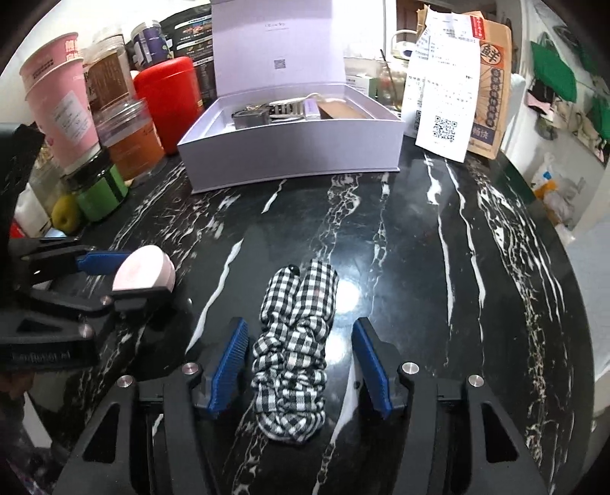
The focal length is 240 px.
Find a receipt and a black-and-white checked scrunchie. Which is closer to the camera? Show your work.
Receipt: at (450, 98), depth ≈ 21.1 cm
Black-and-white checked scrunchie: at (296, 354), depth ≈ 10.3 cm
Compare the depths: 10.3 < 21.1
Closer: black-and-white checked scrunchie
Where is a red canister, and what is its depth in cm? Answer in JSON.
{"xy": [169, 98], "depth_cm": 23.7}
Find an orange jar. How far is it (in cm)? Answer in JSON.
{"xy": [127, 141], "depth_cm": 21.0}
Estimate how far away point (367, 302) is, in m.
0.138
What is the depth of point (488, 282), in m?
0.136
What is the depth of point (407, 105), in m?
0.253
